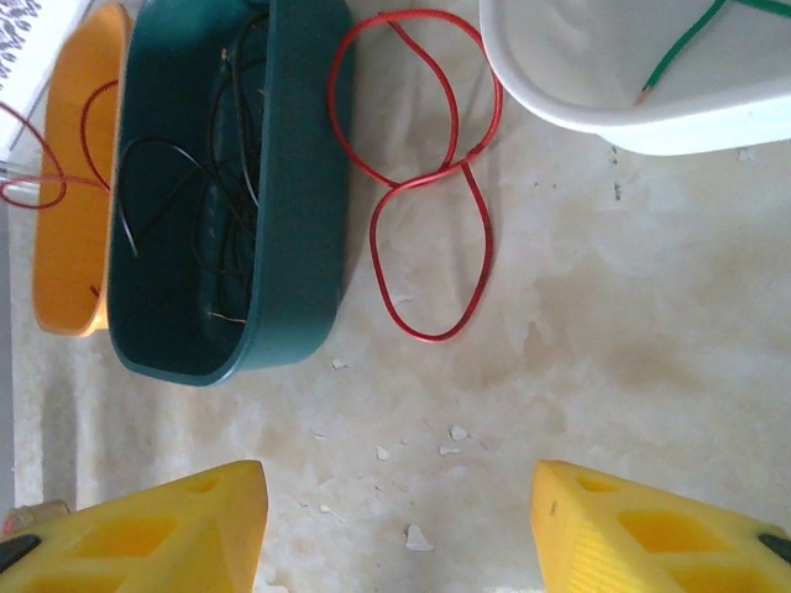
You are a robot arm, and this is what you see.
Tell me the gap between the fingertips and the white tub at (x=575, y=61).
17.1 cm
How much left-right adjustment before the fingers are lined up with the teal bin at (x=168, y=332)?
left: 15.0 cm
Depth of the teal bin from the viewer?
32.1 cm
